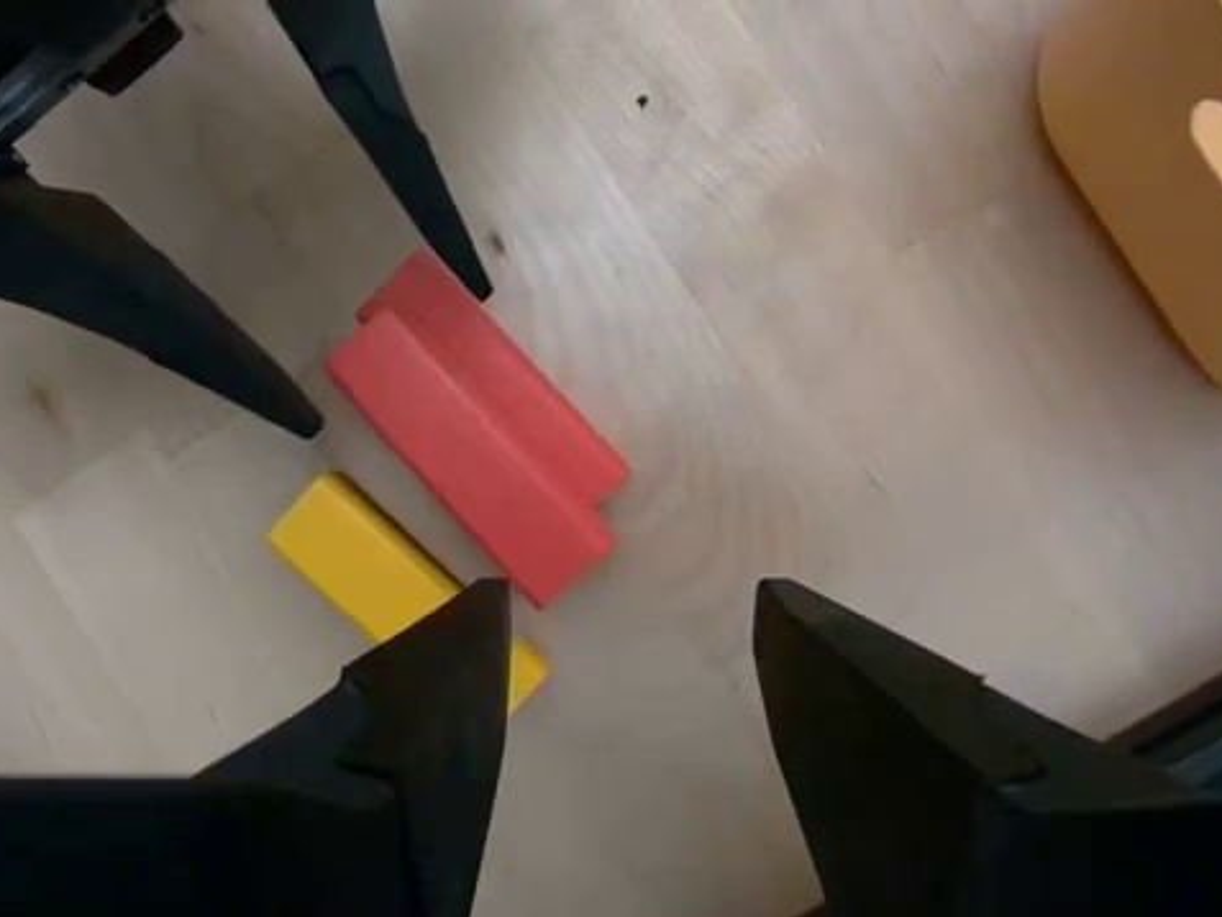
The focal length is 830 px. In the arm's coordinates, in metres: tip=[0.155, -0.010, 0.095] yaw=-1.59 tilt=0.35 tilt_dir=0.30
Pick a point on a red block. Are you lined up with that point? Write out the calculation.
Red block: pixel (544, 536)
Spot straight below the gripper: (651, 528)
Offset right in the image ≈ -0.024 m
Offset up in the image ≈ 0.001 m
Image right, in the arm's axes = (cos(yaw), sin(yaw)) = (cos(-1.59), sin(-1.59)) = (-0.019, -1.000)
Image up, in the arm's axes = (-sin(yaw), cos(yaw)) = (1.000, -0.019)
Move = offset right × image right + offset up × image up = -0.024 × (-0.019, -1.000) + 0.001 × (1.000, -0.019) = (0.001, 0.024) m
New position = tip + move = (0.155, -0.010) + (0.001, 0.024) = (0.156, 0.014) m
Distance to move = √(0.001² + 0.024²) = 0.024 m
Lined up (within 0.02 m)? 0.024 ≥ 0.02, so no
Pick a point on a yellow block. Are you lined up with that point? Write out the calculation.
Yellow block: pixel (349, 549)
Spot straight below the gripper: (651, 528)
Offset right in the image ≈ -0.072 m
Offset up in the image ≈ -0.004 m
Image right, in the arm's axes = (cos(yaw), sin(yaw)) = (cos(-1.59), sin(-1.59)) = (-0.019, -1.000)
Image up, in the arm's axes = (-sin(yaw), cos(yaw)) = (1.000, -0.019)
Move = offset right × image right + offset up × image up = -0.072 × (-0.019, -1.000) + (-0.004) × (1.000, -0.019) = (-0.003, 0.072) m
New position = tip + move = (0.155, -0.010) + (-0.003, 0.072) = (0.152, 0.062) m
Distance to move = √((-0.003)² + 0.072²) = 0.072 m
Lined up (within 0.02 m)? 0.072 ≥ 0.02, so no
